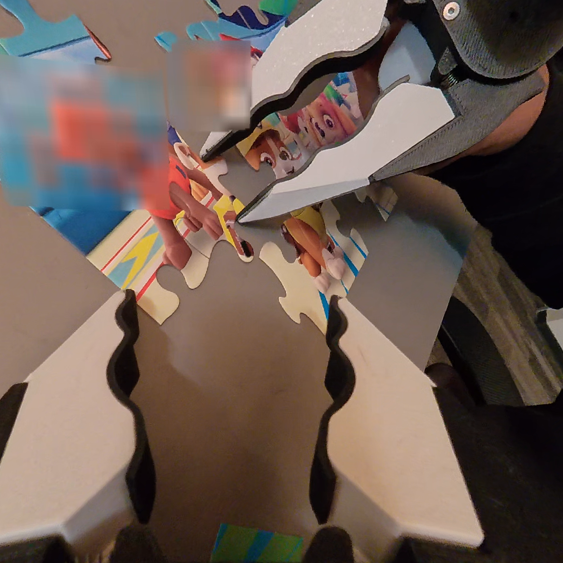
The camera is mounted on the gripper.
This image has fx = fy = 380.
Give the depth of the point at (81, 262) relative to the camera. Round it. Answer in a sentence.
The point at (81, 262) has a depth from the camera of 14cm.
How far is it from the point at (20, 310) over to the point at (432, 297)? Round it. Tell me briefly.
Straight-line distance, the point at (20, 310) to the point at (432, 297): 29cm.
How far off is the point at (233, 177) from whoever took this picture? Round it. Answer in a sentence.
From the viewpoint of this photo, the point at (233, 177) is 21cm away.
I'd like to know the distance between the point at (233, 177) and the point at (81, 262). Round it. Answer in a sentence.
In the real scene, the point at (233, 177) and the point at (81, 262) are separated by 10cm, point to point.
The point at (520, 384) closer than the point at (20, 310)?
Nope
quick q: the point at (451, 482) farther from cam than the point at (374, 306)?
Nope
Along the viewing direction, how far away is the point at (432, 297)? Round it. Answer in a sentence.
The camera sees the point at (432, 297) at a depth of 33cm.
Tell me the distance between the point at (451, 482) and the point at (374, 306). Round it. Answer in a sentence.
A straight line from the point at (451, 482) to the point at (374, 306) would be 20cm long.
